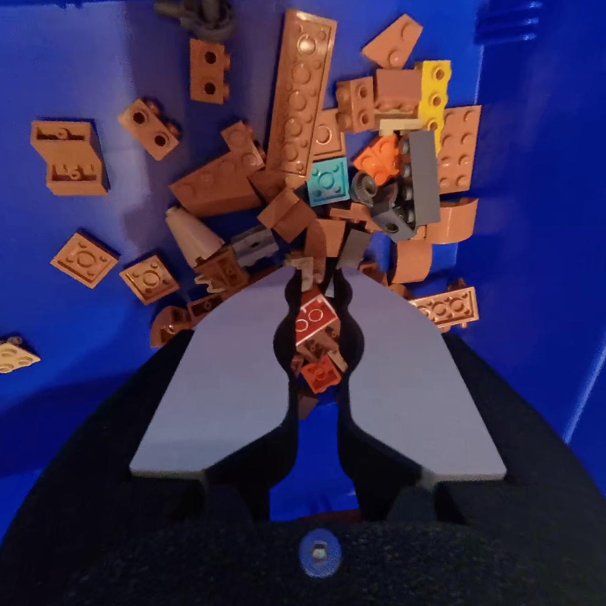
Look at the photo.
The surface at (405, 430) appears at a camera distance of 0.070 metres.
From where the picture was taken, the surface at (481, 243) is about 0.153 metres away.
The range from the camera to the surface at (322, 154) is 0.135 metres.
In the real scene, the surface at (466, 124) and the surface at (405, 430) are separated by 0.123 metres, point to point.
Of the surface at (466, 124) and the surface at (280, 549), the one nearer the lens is the surface at (280, 549).
